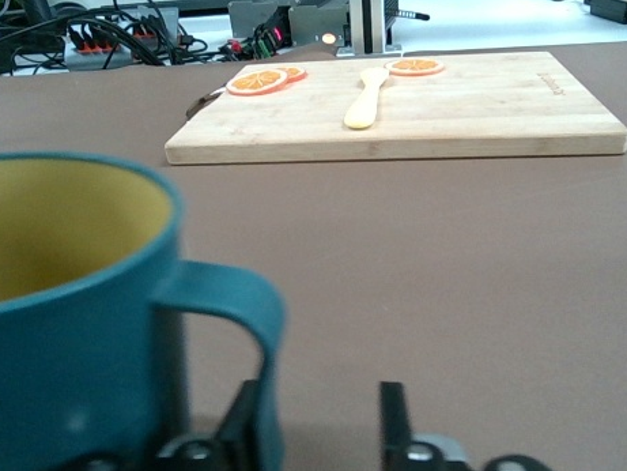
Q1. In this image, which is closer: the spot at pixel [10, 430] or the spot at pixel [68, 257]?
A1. spot at pixel [10, 430]

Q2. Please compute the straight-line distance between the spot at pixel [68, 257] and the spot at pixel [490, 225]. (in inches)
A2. 8.4

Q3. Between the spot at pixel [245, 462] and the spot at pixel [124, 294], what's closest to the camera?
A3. spot at pixel [124, 294]

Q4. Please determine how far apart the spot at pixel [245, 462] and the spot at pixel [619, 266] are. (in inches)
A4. 7.8

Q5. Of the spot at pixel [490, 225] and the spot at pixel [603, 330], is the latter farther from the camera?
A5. no

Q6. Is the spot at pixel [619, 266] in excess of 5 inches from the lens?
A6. yes

